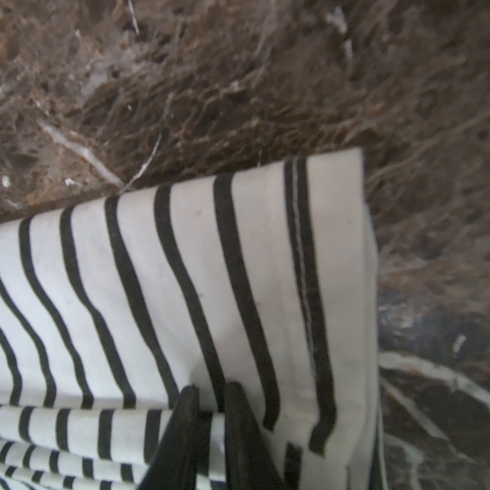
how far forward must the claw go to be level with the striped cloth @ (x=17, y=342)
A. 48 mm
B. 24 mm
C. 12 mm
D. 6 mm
B. 24 mm
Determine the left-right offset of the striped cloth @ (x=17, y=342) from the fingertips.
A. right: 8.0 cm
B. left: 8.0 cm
B. left: 8.0 cm
